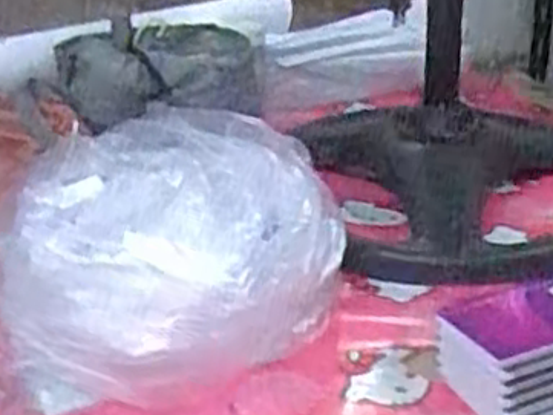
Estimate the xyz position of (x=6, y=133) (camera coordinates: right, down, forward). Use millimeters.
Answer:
(-242, -67, 928)

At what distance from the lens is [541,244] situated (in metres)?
0.941

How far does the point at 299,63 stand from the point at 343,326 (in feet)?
1.540

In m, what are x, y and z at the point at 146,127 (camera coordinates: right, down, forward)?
(-0.116, -0.072, 0.917)

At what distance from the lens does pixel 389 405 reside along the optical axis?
2.543 ft

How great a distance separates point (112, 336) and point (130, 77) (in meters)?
0.289

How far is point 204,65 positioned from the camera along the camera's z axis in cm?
98.6

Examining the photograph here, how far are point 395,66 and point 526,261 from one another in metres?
0.430

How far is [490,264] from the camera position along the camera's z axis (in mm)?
939

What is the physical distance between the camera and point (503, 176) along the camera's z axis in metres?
1.094

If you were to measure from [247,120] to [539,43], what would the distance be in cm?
81.8

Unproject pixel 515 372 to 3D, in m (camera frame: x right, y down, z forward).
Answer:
(0.171, 0.118, 0.729)

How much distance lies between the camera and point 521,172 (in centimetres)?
109.6

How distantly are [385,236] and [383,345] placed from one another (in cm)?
15.5

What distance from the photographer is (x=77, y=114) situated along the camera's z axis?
0.961 m

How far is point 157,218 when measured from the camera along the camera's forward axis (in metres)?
0.822

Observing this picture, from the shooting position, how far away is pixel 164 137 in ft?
2.970

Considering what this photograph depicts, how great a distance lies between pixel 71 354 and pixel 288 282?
16.7 centimetres
